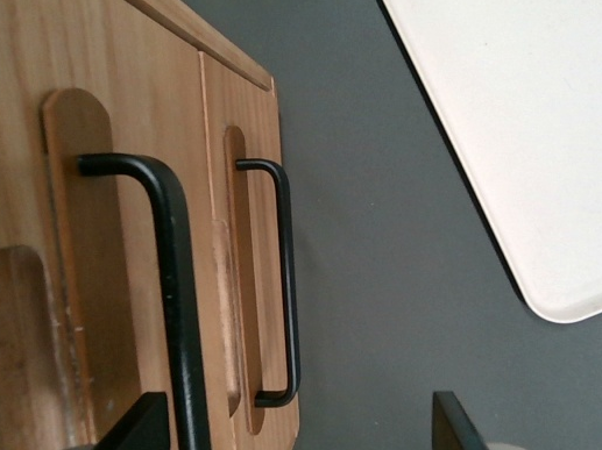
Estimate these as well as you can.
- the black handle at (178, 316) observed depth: 146 millimetres
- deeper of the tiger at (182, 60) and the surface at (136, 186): tiger not found
